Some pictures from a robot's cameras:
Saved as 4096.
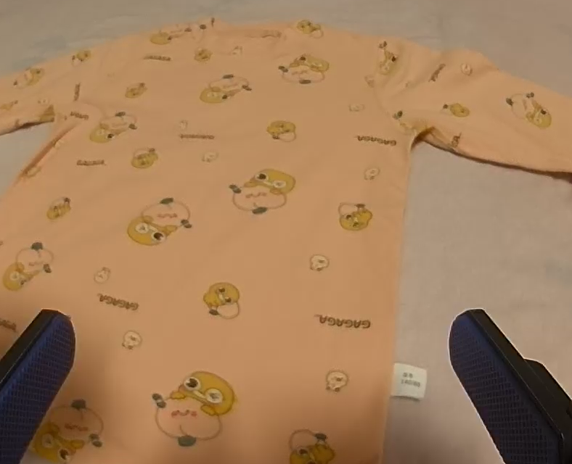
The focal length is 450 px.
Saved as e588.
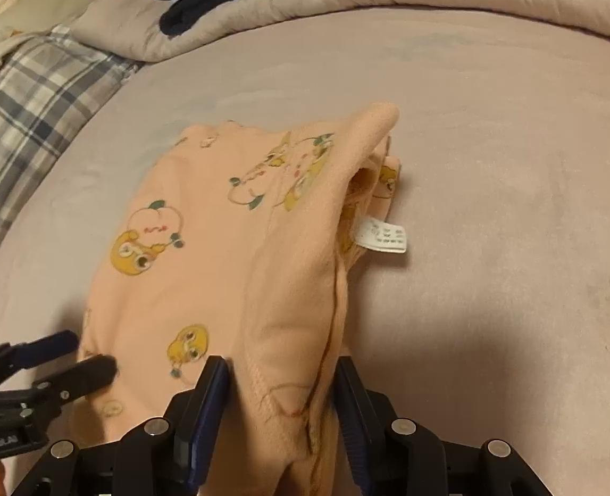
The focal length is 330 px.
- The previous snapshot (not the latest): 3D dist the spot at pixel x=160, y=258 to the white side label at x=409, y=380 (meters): 0.15
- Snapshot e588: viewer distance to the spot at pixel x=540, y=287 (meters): 0.11
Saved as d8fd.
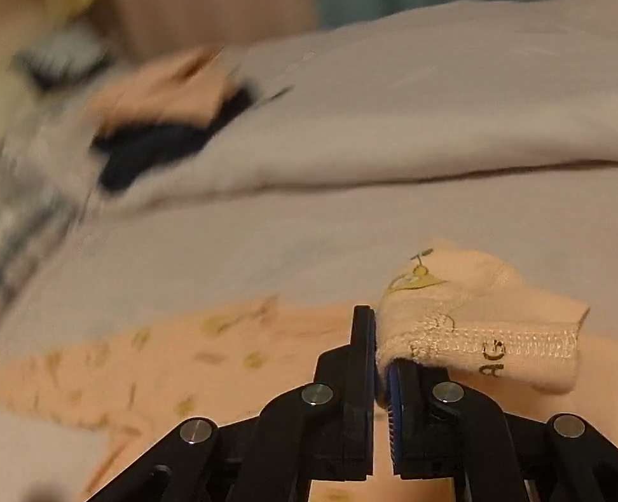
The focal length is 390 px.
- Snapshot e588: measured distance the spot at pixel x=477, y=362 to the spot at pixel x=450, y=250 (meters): 0.05
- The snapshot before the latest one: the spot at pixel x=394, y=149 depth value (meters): 0.18
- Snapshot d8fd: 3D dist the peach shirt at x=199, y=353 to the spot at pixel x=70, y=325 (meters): 0.29
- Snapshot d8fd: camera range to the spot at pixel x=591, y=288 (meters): 0.24
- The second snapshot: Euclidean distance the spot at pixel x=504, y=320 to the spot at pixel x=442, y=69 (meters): 0.21
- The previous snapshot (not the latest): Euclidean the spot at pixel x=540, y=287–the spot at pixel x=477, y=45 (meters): 0.26
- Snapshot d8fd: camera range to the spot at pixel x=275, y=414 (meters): 0.08
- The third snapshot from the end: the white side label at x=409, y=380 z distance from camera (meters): 0.21
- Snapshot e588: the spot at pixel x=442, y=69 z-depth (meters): 0.22
